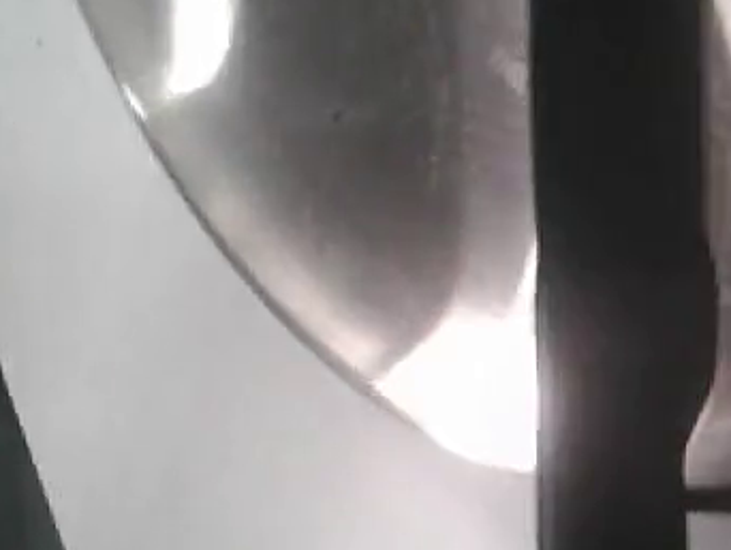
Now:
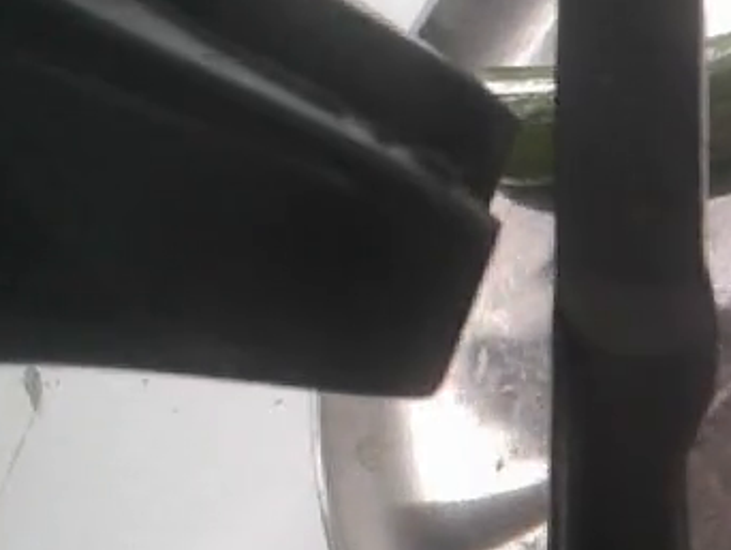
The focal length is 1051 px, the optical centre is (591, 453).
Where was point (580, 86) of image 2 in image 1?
out of view
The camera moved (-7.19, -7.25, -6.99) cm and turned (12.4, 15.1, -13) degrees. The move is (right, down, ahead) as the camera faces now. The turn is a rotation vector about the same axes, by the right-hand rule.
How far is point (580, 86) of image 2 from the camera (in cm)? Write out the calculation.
In image 1: out of view, so can't triangulate
Depth by eye ≈ 12.1 cm
